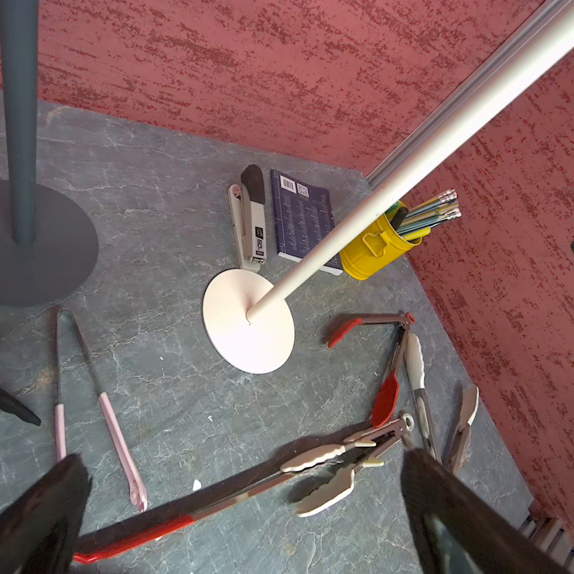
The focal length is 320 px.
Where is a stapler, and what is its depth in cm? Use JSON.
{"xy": [247, 196], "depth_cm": 47.6}
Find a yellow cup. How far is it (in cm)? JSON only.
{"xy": [378, 246], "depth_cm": 53.5}
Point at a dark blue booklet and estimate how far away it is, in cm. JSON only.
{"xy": [304, 220], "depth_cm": 58.4}
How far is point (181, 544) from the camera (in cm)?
28.6
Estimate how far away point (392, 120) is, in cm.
67.9
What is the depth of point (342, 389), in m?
0.46
